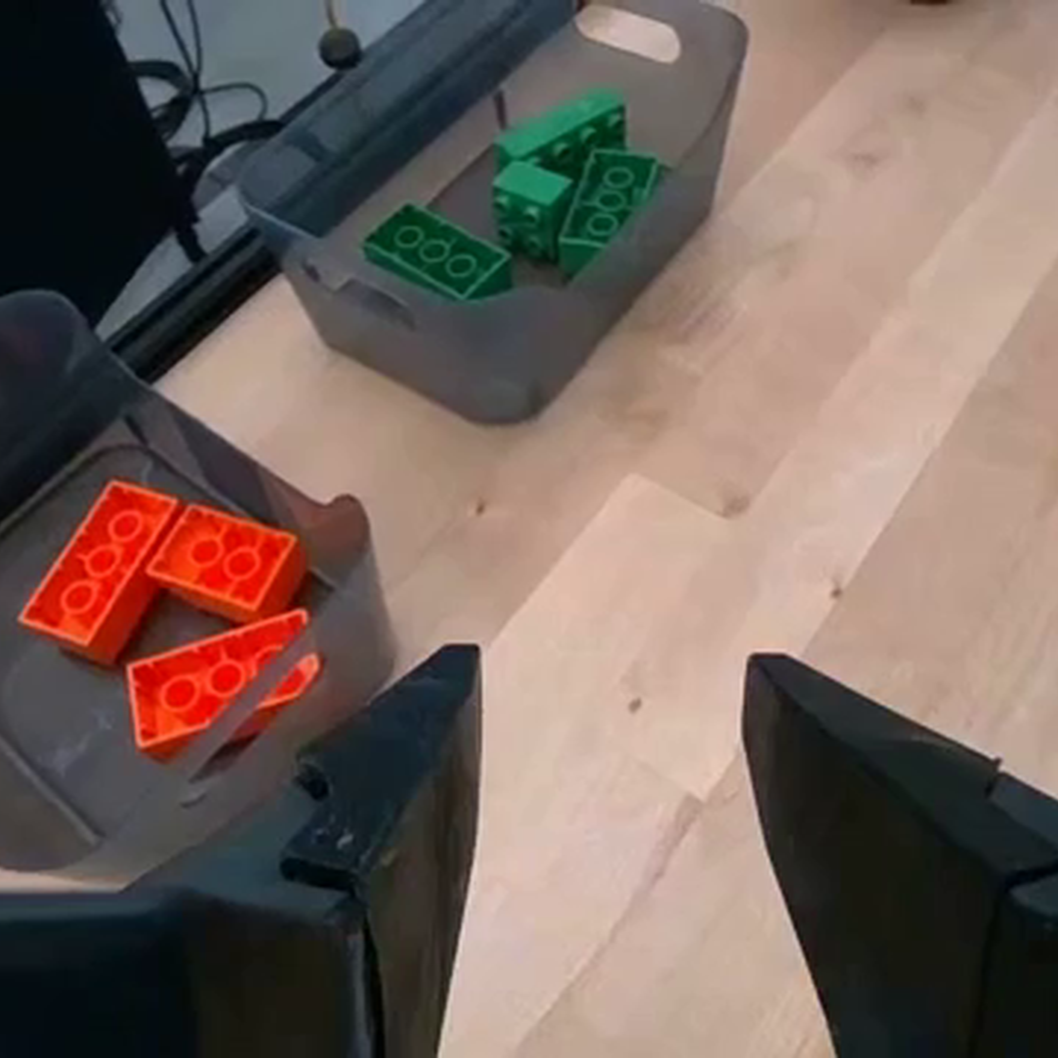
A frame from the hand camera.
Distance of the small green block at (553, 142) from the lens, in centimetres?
Around 43.0 cm

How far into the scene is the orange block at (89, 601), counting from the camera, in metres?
Around 0.346 m

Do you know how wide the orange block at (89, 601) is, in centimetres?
Around 3.8 cm

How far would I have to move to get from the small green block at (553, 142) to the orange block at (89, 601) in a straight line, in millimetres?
Around 279 mm

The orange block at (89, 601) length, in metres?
Around 0.065 m

